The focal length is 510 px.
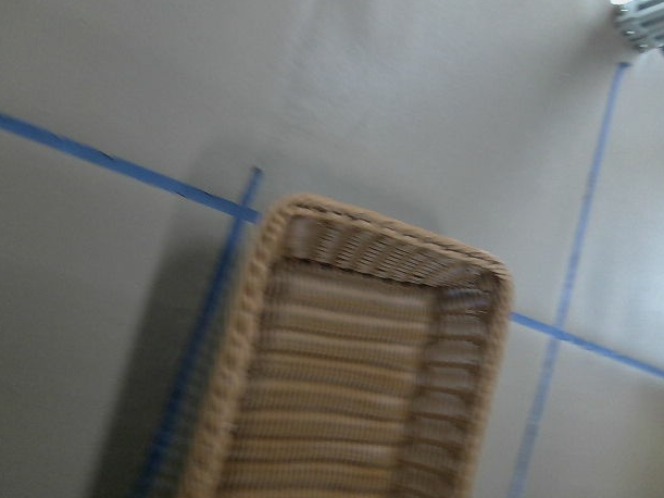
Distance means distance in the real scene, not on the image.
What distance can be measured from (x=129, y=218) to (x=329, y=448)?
240 millimetres

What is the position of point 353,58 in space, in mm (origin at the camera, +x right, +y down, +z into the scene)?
(19, -163, 432)

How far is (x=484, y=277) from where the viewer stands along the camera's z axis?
1.428 ft

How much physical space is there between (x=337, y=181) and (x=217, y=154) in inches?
4.10

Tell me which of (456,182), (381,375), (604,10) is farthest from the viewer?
(604,10)

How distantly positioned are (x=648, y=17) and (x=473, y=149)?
294 mm

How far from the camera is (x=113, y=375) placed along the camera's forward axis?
13.34 inches

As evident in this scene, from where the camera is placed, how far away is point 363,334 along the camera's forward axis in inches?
16.85

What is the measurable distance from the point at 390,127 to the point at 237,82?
0.474 feet

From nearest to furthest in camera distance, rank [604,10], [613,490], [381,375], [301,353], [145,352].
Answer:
[145,352] < [301,353] < [381,375] < [604,10] < [613,490]

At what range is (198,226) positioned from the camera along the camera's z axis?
36.5cm

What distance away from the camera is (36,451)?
0.318 metres

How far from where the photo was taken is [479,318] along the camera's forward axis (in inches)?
17.45

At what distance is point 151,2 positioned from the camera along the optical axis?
34.9 cm

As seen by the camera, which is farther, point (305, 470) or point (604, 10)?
point (604, 10)

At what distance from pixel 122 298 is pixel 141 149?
103 millimetres

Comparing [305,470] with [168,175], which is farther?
[305,470]

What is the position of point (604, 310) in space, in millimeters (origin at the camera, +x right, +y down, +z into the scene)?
(334, 75, 621)

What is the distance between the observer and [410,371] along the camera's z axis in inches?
17.87

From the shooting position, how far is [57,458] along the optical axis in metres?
0.324

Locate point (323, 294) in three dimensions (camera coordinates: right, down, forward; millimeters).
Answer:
(-7, 36, 407)

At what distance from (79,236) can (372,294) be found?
0.751 feet

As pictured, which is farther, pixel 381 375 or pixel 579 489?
pixel 579 489
